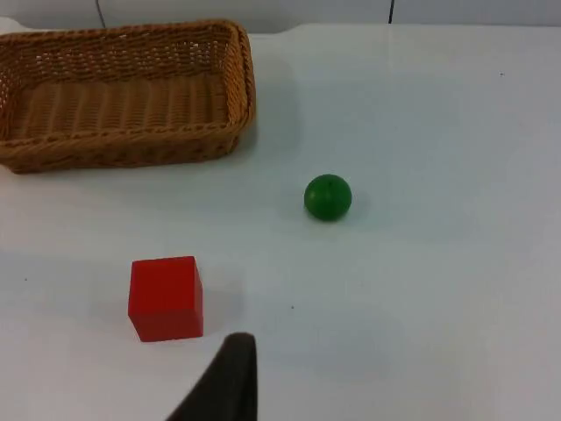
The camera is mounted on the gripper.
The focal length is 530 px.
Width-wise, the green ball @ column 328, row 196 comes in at 45 mm.
